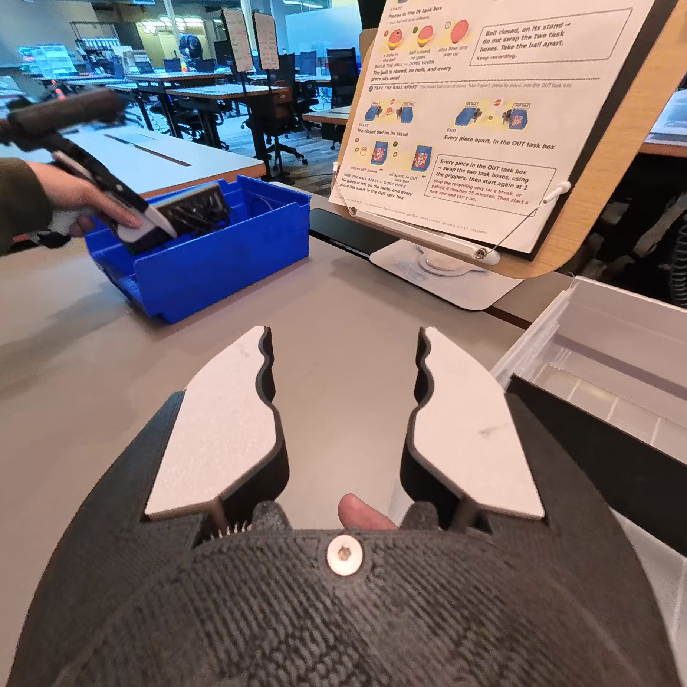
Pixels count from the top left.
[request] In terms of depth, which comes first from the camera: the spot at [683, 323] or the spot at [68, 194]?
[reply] spot at [683, 323]
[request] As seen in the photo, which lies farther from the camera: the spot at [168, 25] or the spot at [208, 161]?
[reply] spot at [168, 25]
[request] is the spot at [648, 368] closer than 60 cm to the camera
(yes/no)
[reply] yes
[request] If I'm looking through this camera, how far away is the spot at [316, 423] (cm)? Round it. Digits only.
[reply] 30
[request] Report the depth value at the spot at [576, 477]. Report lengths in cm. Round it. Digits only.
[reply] 7
